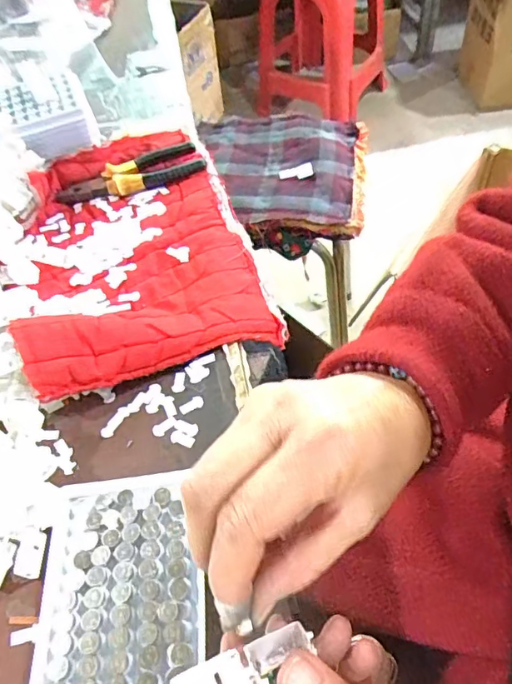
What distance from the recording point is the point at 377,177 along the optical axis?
172.7 centimetres

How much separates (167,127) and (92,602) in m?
0.50

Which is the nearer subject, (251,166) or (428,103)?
(251,166)

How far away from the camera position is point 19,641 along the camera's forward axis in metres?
0.29

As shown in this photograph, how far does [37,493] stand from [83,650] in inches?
4.00

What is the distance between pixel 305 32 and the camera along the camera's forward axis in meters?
2.14

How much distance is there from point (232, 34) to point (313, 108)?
666 mm

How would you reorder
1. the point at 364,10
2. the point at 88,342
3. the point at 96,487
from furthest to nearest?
the point at 364,10 > the point at 88,342 > the point at 96,487

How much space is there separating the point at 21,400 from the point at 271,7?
196.6 centimetres

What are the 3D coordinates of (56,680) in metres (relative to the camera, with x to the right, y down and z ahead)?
(-0.108, 0.184, 0.267)

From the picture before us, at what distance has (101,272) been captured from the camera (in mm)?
455

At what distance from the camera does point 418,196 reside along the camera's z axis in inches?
71.44

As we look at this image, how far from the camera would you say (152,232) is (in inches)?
18.84

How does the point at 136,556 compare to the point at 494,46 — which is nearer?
the point at 136,556

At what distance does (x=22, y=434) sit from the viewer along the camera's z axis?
35.4 cm

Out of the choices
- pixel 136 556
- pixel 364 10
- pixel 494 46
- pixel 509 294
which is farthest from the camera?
pixel 364 10

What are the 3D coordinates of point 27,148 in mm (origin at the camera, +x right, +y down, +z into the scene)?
(-217, -182, 509)

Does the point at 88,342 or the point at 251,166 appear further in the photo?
the point at 251,166

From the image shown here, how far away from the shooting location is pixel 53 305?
437 millimetres

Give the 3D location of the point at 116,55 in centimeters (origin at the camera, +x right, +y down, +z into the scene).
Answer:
(-18.5, -38.0, 71.6)

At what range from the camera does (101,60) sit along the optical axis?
715mm

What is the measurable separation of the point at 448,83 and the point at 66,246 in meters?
2.04

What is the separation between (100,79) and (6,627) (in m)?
0.65
